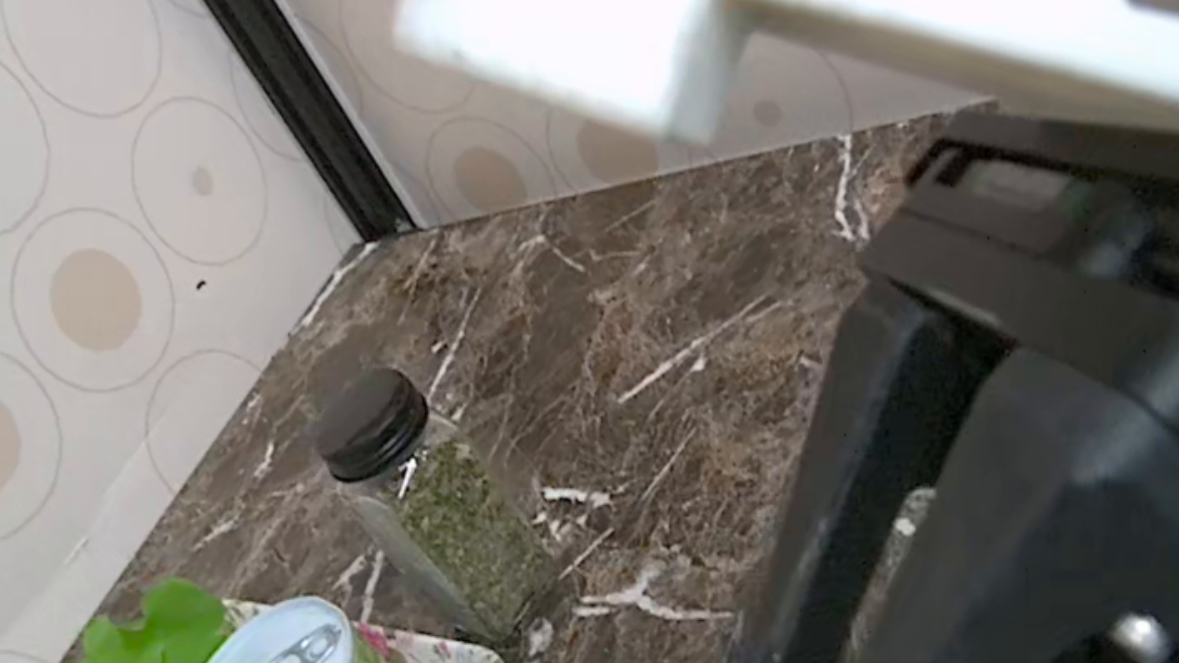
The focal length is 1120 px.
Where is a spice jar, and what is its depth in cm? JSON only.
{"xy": [440, 503], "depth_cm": 41.8}
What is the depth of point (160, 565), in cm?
61.7
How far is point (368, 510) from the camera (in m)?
0.417
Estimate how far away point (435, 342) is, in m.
0.646
